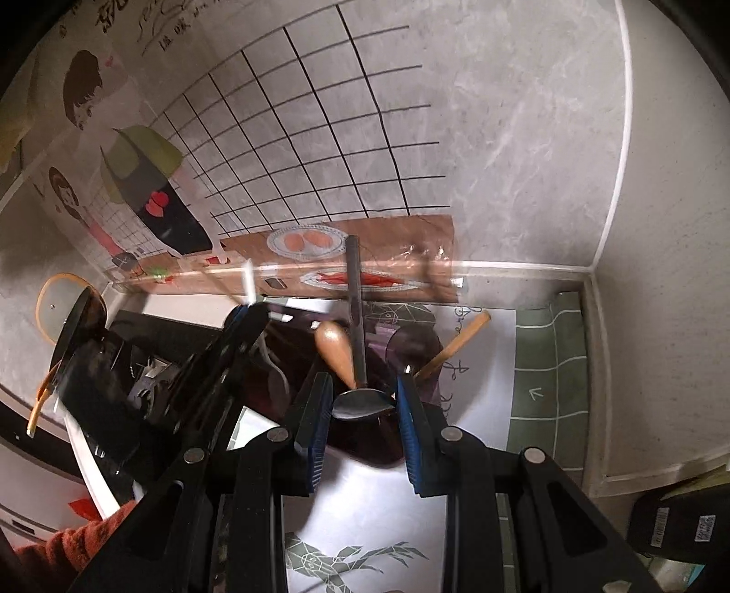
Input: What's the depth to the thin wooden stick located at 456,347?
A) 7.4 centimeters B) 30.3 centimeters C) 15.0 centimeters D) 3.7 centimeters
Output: C
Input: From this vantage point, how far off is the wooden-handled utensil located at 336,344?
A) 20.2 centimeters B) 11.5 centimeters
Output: A
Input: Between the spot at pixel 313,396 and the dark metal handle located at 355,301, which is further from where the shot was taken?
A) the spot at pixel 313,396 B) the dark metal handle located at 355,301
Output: B
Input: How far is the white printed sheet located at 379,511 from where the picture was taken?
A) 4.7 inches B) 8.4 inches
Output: B
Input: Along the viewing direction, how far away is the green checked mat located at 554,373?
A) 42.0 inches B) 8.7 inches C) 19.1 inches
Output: B
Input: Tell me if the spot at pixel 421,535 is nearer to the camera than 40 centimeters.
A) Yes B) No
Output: A
